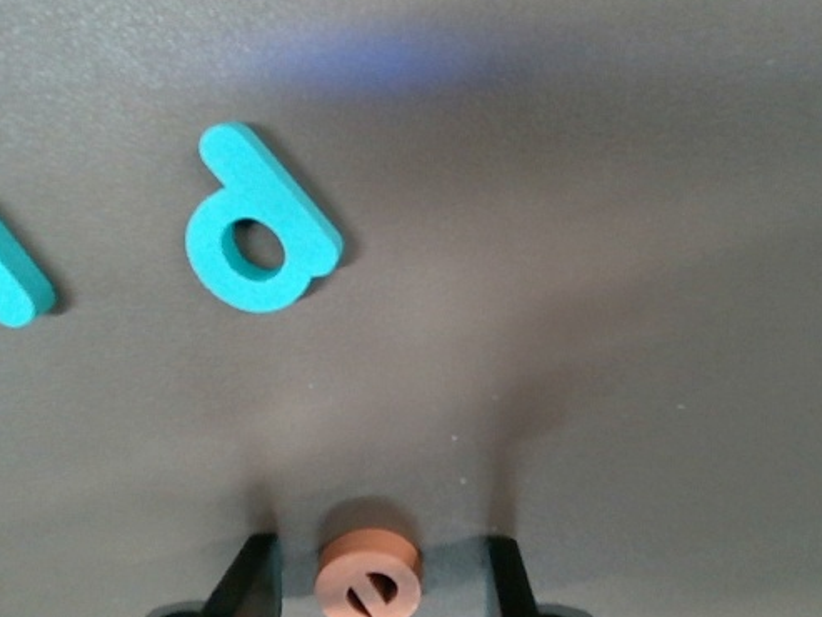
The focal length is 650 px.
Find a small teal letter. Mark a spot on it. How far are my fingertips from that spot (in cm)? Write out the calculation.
Where the fingertips would meet: at (386, 572), depth: about 16.4 cm
Small teal letter: at (260, 192), depth: about 11.3 cm
Forward = object depth - fingertip depth = 11.3 - 16.4 = -5.1 cm
Right of the fingertips: about -1.9 cm
Down from the fingertips: about -8.5 cm
Total distance = sqrt(forward^2 + right^2 + down^2) = sqrt((-5.1)^2 + (-1.9)^2 + (-8.5)^2) = 10.1 cm
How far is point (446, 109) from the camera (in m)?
0.114
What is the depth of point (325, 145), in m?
0.117
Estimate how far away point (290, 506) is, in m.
0.149
